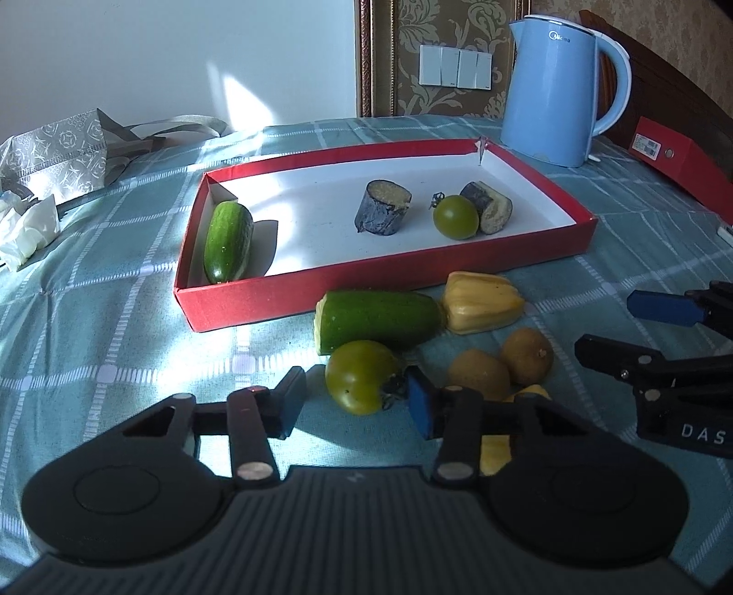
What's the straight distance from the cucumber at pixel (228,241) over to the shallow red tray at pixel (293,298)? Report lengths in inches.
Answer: 2.5
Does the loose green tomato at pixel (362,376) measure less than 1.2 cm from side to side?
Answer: No
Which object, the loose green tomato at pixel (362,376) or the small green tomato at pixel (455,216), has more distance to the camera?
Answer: small green tomato
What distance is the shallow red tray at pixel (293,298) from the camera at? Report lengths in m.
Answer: 0.191
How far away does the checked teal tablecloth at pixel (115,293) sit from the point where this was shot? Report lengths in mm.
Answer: 216
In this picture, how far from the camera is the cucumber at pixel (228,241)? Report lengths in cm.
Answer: 21.1
